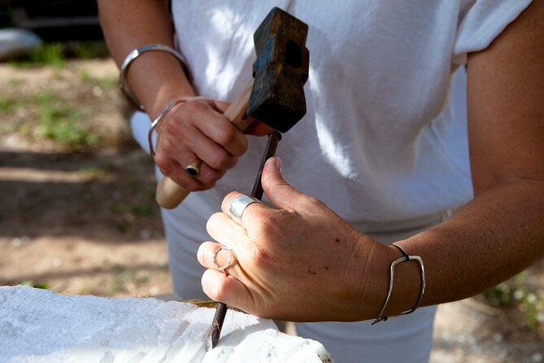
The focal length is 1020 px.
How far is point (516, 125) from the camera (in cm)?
87.7
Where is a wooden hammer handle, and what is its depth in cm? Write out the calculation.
Pixel: (178, 191)
Endpoints: (160, 204), (251, 80)
Size in pixels = sqrt((251 - 160)^2 + (204 - 80)^2) = 154 px
True size ≈ 15.6 cm
Distance from the camera = focal length * true size / size in pixels = 1020 * 15.6 / 154 = 103.3 cm
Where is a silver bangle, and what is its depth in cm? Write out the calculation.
Pixel: (391, 280)
Endpoints: (385, 321), (413, 255)
Size in pixels = sqrt((413 - 385)^2 + (321 - 255)^2) = 72 px
True size ≈ 5.7 cm
Distance from the camera = focal length * true size / size in pixels = 1020 * 5.7 / 72 = 80.8 cm
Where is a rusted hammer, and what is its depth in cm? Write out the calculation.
Pixel: (265, 87)
Endpoints: (172, 207), (307, 27)
Size in pixels = sqrt((307 - 172)^2 + (207 - 27)^2) = 225 px
True size ≈ 19.9 cm
Distance from the camera = focal length * true size / size in pixels = 1020 * 19.9 / 225 = 90.2 cm
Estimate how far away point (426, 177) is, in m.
1.049
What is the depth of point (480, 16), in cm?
88.2
